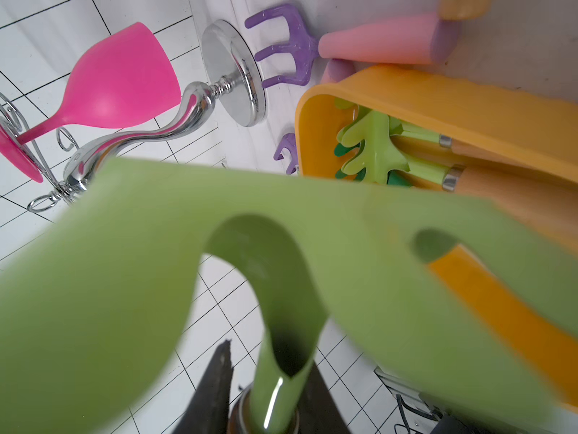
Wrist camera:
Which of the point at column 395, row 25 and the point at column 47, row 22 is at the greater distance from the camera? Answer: The point at column 47, row 22.
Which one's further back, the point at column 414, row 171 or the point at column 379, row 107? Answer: The point at column 414, row 171.
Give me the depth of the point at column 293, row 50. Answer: 26.5 centimetres.
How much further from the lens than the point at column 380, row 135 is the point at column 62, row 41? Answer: 11.8 centimetres.
